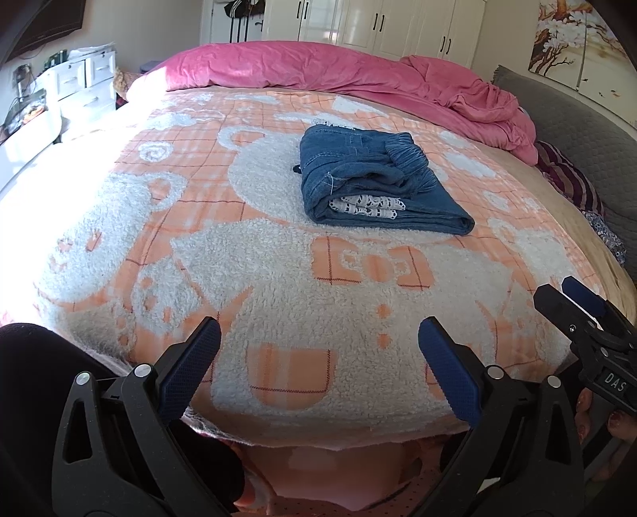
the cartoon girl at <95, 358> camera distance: cartoon girl not found
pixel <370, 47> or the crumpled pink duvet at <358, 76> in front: the crumpled pink duvet at <358, 76>
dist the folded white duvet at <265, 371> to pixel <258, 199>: no folded white duvet in this image
